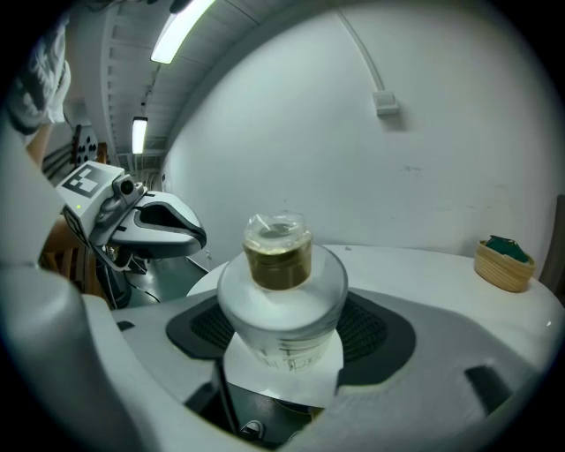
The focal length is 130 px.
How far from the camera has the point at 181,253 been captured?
116mm

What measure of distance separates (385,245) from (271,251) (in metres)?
0.629

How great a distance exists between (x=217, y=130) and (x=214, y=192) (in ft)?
1.858

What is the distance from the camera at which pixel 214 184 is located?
1108mm

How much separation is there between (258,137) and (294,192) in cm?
43.3

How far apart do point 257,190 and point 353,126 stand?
2.062 ft

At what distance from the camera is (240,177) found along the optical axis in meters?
0.892

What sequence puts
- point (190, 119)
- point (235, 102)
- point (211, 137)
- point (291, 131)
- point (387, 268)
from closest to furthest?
point (387, 268), point (291, 131), point (235, 102), point (211, 137), point (190, 119)

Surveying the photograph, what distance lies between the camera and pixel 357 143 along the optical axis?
0.462 meters

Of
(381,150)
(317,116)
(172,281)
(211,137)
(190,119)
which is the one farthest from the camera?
(172,281)

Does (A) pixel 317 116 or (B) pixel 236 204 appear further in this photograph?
(B) pixel 236 204

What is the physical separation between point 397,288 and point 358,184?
16.07 inches

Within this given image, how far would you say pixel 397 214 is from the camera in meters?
0.439

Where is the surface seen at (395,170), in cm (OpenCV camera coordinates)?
(42.9, -20.0, 40.8)

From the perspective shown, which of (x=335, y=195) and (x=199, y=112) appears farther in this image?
(x=199, y=112)

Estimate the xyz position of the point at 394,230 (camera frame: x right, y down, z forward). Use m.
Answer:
(0.455, 0.035, 0.458)

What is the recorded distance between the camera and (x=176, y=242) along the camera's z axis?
10.8cm

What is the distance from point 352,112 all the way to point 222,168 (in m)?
0.991

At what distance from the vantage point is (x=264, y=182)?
778mm

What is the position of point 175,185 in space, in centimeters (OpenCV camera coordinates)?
(-192.3, -64.3, 190.3)

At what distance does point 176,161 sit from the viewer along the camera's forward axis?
5.670 feet

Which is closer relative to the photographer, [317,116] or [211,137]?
[317,116]

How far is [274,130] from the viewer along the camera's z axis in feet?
2.158
